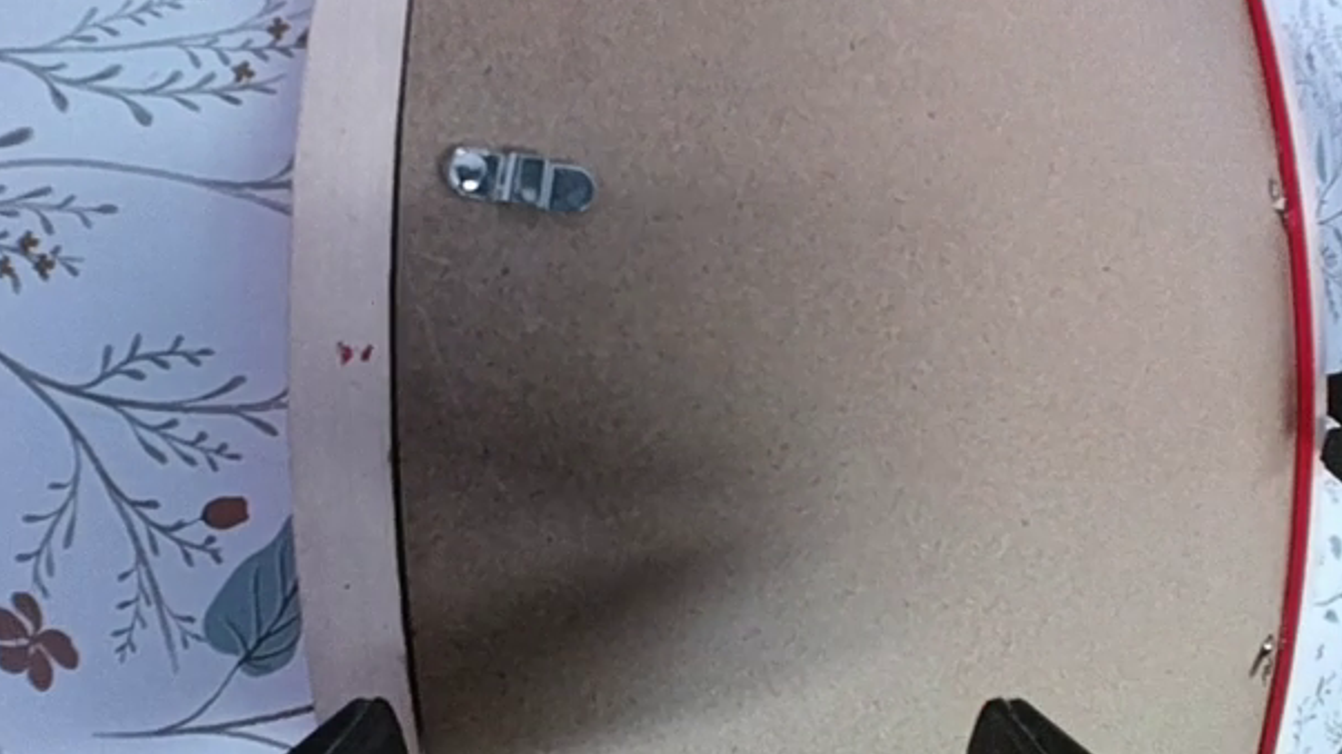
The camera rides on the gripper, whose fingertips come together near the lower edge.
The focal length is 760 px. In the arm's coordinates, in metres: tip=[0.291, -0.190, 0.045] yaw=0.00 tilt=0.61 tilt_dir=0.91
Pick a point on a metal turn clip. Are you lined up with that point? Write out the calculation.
Metal turn clip: pixel (519, 181)
Spot straight below the gripper: (599, 654)
Offset right in the image ≈ -0.014 m
Offset up in the image ≈ 0.085 m
Image right, in the arm's axes = (cos(yaw), sin(yaw)) = (cos(0.00), sin(0.00)) = (1.000, 0.000)
Image up, in the arm's axes = (-sin(yaw), cos(yaw)) = (0.000, 1.000)
Move = offset right · image right + offset up · image up = -0.014 · (1.000, 0.000) + 0.085 · (0.000, 1.000) = (-0.014, 0.085) m
Goal = tip + move = (0.291, -0.190) + (-0.014, 0.085) = (0.277, -0.105) m
Length of the move = √((-0.014)² + 0.085²) = 0.086 m
Lined up (within 0.02 m)? 0.086 ≥ 0.02, so no
